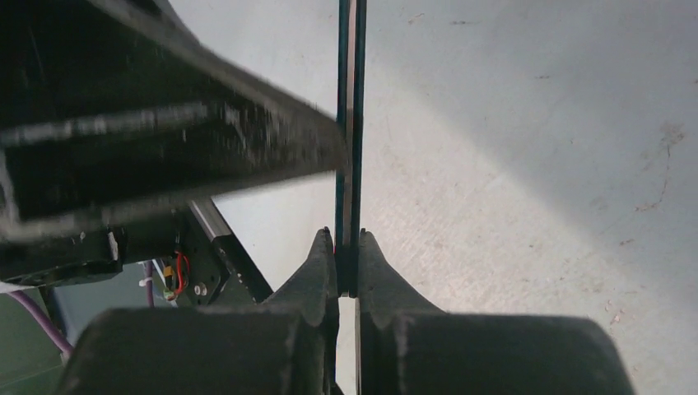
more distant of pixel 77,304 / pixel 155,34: pixel 77,304
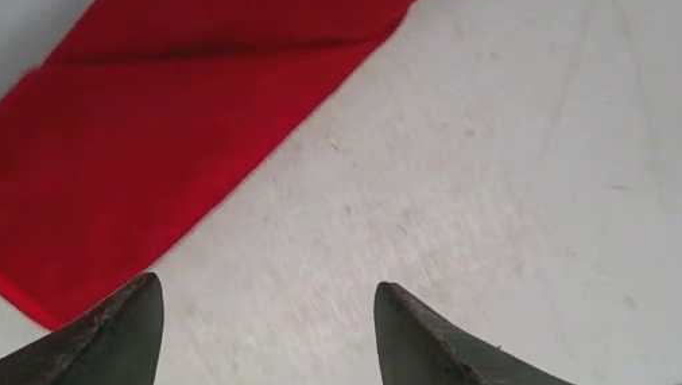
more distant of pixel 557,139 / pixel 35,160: pixel 557,139
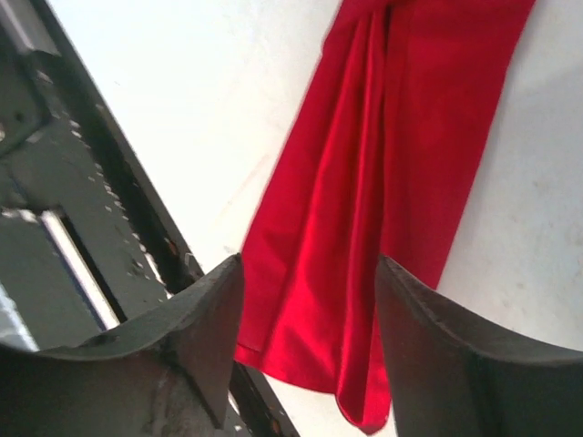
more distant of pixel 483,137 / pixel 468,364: pixel 483,137
